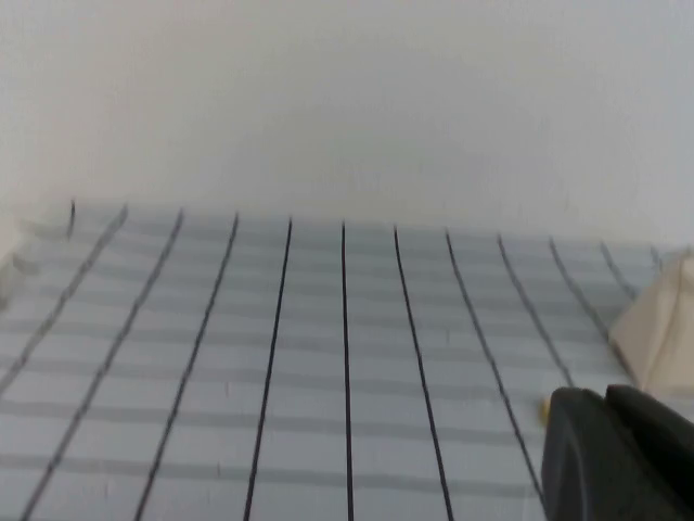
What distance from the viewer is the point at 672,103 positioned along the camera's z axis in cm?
58.5

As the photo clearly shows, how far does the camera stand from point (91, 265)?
1.607ft

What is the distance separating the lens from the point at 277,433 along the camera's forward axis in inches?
14.26

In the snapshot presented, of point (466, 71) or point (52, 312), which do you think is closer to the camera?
point (52, 312)

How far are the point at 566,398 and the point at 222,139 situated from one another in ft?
1.711

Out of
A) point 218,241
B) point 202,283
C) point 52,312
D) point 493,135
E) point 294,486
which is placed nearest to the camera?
point 294,486

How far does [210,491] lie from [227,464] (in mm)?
18

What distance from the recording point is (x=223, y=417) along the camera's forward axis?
369 mm

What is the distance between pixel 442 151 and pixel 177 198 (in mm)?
250

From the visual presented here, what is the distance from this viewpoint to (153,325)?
43.6 cm

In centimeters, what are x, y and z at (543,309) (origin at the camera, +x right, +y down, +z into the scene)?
(15.5, 3.1, 50.7)

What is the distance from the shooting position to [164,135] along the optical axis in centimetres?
58.4

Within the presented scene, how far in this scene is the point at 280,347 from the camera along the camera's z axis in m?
0.429

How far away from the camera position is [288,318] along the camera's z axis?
1.508 ft

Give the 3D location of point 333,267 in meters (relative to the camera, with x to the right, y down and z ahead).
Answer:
(-0.008, -0.001, 0.529)

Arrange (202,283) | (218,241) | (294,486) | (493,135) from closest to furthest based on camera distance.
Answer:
1. (294,486)
2. (202,283)
3. (218,241)
4. (493,135)

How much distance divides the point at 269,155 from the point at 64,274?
0.210 metres

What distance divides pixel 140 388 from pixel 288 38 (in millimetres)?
313

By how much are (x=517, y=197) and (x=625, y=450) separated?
0.563 m

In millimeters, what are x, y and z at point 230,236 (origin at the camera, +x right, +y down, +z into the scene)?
(-95, -28, 554)

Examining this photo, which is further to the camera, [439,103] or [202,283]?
[439,103]

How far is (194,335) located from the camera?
430 millimetres

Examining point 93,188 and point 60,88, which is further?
point 93,188
